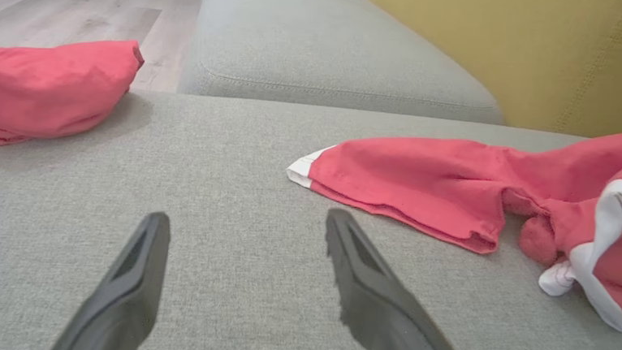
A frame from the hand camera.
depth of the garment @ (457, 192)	31.3 cm
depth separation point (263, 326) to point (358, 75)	47.2 cm
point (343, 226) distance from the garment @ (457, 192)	23.5 cm
